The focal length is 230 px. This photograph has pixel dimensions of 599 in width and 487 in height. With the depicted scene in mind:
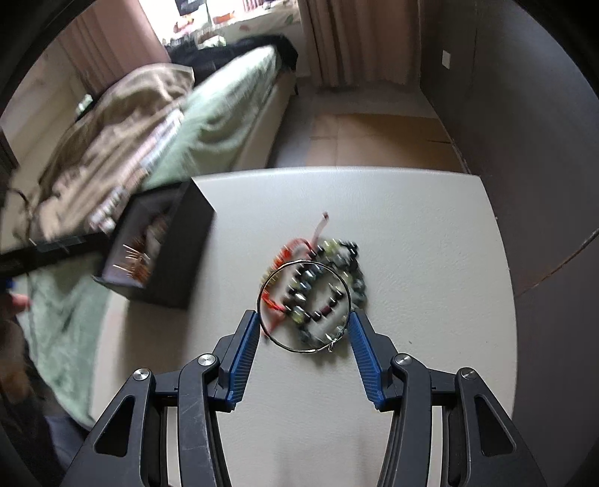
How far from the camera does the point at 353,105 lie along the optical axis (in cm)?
106.7

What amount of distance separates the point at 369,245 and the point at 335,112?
3.840 ft

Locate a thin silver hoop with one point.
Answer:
(303,306)

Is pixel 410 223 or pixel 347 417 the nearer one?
pixel 347 417

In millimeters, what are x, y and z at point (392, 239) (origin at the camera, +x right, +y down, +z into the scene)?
(79, -16, 191)

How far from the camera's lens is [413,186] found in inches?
8.30

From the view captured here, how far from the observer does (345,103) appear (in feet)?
3.579

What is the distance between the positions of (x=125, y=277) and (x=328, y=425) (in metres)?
0.256

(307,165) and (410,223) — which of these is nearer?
(410,223)

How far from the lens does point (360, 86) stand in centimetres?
115.4

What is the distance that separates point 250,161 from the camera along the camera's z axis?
65.8cm

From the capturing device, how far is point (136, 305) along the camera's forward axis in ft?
0.699

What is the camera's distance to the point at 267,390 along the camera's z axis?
15.6 cm

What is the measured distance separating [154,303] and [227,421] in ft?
0.460

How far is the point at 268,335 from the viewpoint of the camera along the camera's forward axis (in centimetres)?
17.3

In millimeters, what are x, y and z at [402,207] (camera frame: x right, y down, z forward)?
(96, -48, 203)

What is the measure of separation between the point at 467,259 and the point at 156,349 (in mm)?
306

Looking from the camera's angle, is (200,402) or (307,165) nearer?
(200,402)
